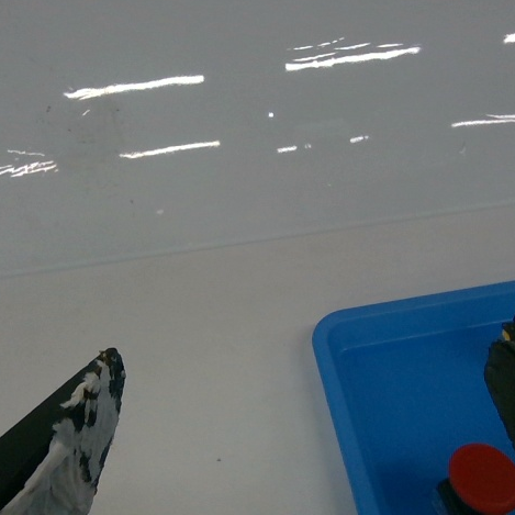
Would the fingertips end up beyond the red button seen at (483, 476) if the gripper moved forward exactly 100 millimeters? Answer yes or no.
yes
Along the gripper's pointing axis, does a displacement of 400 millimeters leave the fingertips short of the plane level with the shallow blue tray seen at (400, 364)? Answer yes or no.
no
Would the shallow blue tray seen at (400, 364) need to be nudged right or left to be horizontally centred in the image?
left
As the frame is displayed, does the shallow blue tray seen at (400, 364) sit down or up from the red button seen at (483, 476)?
up
